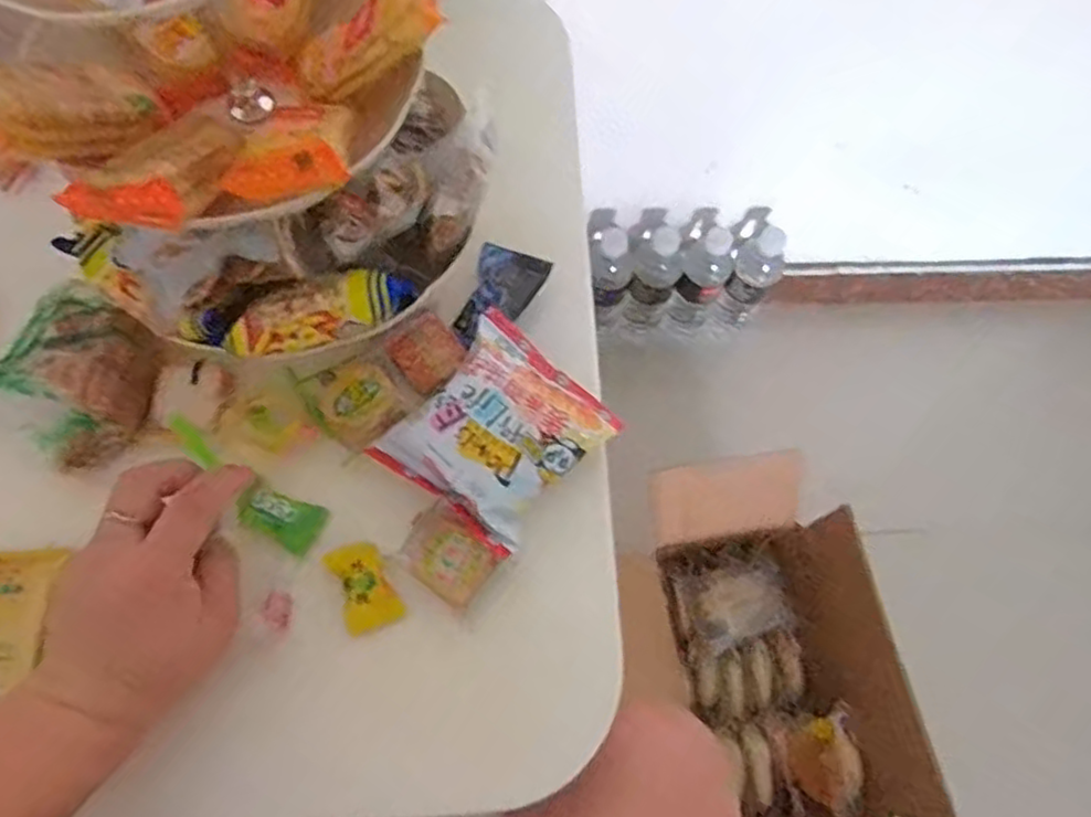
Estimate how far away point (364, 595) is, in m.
0.406
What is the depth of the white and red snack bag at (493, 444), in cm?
42.5
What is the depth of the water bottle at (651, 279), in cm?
94.5
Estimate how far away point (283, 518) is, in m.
0.417
